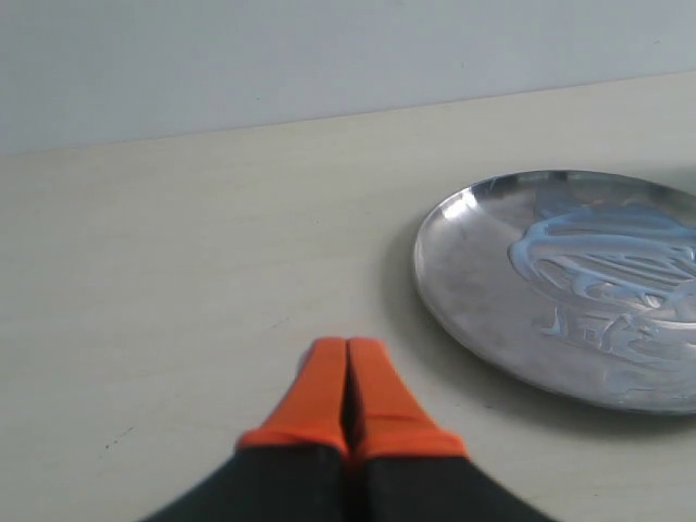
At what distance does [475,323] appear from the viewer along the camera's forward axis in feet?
1.176

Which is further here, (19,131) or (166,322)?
(19,131)

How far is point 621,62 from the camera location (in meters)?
0.679

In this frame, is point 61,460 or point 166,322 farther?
point 166,322

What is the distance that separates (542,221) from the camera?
44.5 centimetres

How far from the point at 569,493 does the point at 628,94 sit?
21.14 inches

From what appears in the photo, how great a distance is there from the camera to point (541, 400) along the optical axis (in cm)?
30.9

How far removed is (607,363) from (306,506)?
0.313 metres

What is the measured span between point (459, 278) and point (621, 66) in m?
0.459

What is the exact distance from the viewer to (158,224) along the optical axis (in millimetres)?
494

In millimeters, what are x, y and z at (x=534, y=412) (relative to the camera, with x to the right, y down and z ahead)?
(106, 99, 303)

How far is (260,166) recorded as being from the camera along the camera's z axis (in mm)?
573

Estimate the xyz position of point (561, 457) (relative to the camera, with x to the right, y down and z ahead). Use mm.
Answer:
(112, 114, 281)

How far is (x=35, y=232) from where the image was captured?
0.499m

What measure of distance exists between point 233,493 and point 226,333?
0.319 meters

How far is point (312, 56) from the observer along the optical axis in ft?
2.042

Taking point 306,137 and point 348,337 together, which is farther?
point 306,137

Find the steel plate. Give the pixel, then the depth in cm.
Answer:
[479, 283], 39.1 cm
